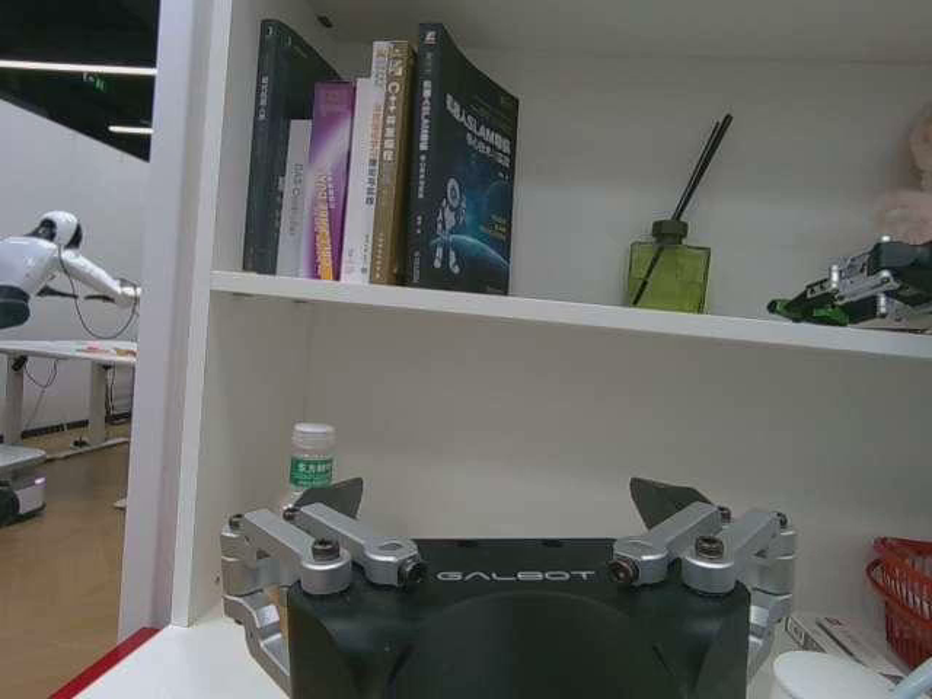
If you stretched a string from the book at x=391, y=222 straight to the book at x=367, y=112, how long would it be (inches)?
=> 4.4 inches
